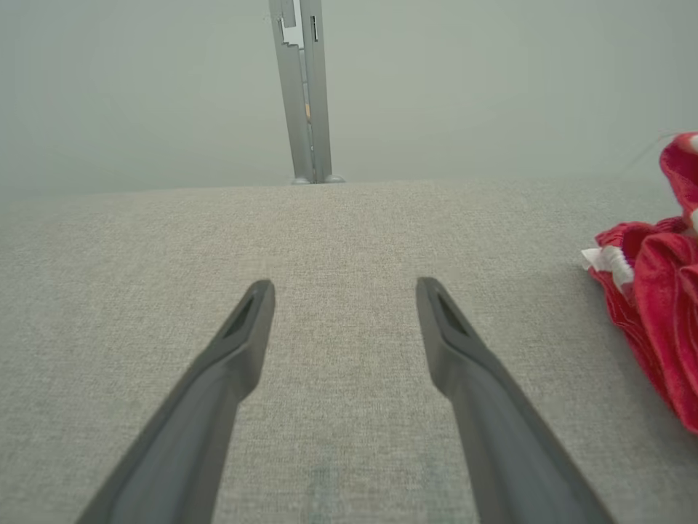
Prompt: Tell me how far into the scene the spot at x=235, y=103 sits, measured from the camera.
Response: 61.6 cm

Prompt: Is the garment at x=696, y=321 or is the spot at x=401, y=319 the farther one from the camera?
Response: the spot at x=401, y=319

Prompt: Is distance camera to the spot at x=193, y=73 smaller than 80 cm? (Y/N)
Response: Y

